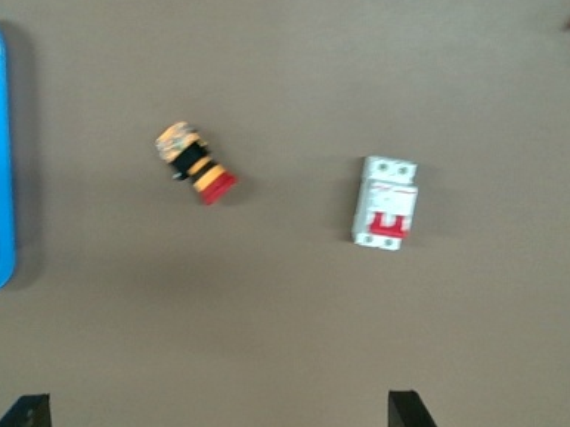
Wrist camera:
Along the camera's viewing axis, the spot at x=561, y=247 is 54.8 cm out.
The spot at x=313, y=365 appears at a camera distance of 57.9 cm.
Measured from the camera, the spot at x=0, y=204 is 52.0 cm away.
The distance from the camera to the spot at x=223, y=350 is 57.8 cm.
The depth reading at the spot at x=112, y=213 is 55.1 cm.
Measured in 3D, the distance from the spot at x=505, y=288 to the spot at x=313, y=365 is 20.0 cm.
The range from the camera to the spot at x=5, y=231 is 52.4 cm.
